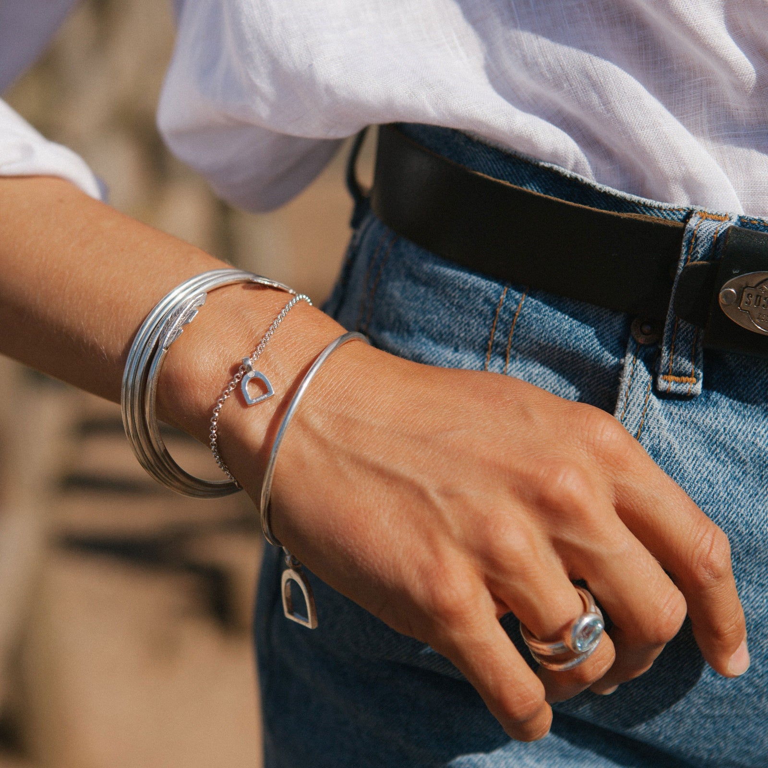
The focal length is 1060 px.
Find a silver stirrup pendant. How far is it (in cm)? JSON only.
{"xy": [305, 591], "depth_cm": 35.2}
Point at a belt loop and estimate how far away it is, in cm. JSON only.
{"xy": [683, 332], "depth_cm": 33.0}
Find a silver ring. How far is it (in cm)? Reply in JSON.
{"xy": [571, 638], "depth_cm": 30.4}
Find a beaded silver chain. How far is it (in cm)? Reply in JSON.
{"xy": [240, 379], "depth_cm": 32.7}
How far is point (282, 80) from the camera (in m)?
0.35
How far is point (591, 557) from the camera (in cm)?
30.4
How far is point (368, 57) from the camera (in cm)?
34.5
